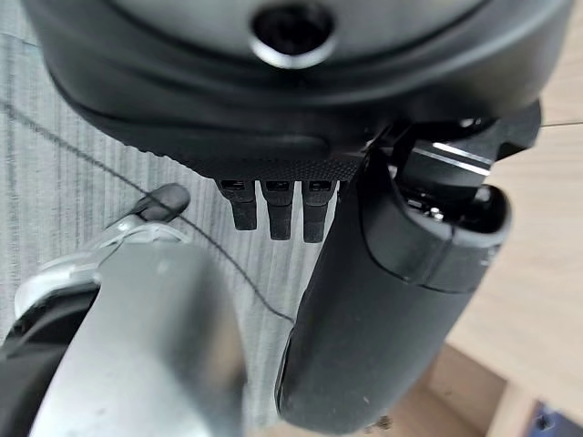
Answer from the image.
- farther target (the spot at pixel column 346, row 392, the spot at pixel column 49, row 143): The spot at pixel column 49, row 143
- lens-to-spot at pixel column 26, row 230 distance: 50 cm
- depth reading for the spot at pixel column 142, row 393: 13 cm
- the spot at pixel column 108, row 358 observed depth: 14 cm
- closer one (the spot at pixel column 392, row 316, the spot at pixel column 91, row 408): The spot at pixel column 392, row 316
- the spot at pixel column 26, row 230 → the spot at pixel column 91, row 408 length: 57 cm
